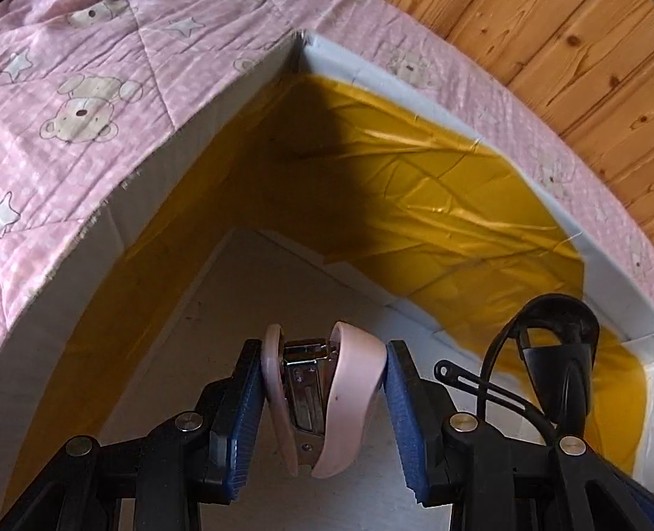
Measured from the camera, the sunglasses at <565, 337> is 11.3 centimetres away.
Measured from the camera, point <43, 166> is 16.1 centimetres away.
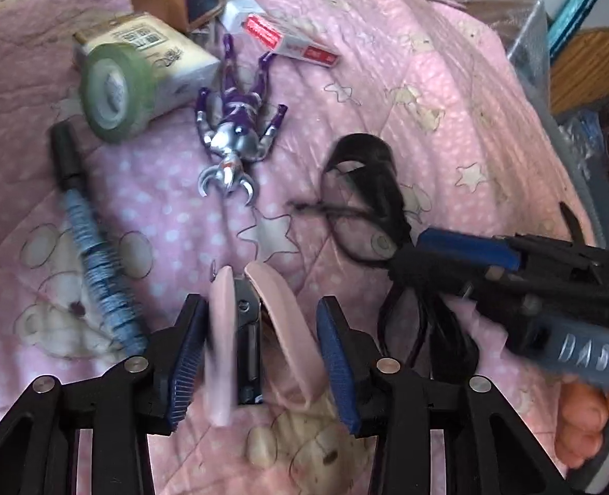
Measured from the camera, point <428, 285> is 14.1 centimetres away.
Measured from the camera, the pink stapler at <258, 334> is 11.3 centimetres away.
